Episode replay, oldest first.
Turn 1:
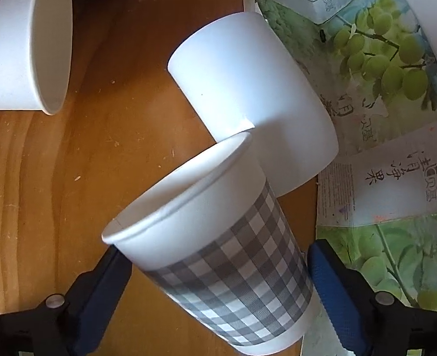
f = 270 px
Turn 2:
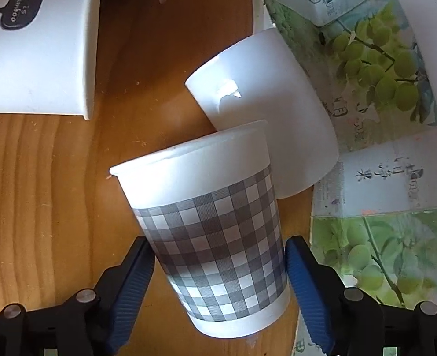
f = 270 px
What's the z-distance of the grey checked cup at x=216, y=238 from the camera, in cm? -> That's 9.0 centimetres.
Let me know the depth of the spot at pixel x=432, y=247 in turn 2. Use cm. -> The spot at pixel x=432, y=247 in turn 2 sits about 14.6 centimetres away.
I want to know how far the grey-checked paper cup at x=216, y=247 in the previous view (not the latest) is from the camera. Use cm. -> Roughly 7.8 centimetres from the viewpoint.
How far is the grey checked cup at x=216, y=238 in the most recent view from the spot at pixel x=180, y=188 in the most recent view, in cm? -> That's roughly 2.1 centimetres.
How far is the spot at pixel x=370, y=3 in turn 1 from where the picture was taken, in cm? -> 18.4 centimetres.
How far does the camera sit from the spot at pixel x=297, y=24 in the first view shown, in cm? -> 22.9 centimetres, roughly.
